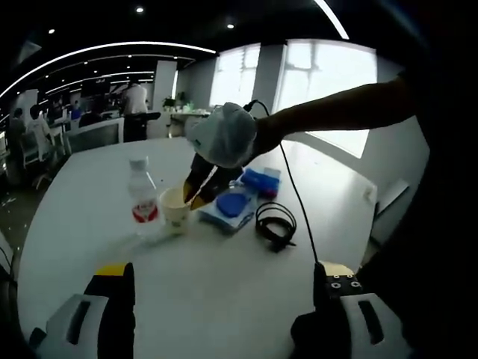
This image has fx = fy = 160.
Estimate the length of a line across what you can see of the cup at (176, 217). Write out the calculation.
Actual span ≈ 10.2 cm
Edges: (170, 187), (180, 234)
Span in pixels = √((180 − 170)² + (234 − 187)²) = 48 px
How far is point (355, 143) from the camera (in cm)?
165.3
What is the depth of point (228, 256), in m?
0.304
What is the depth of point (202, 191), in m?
0.282
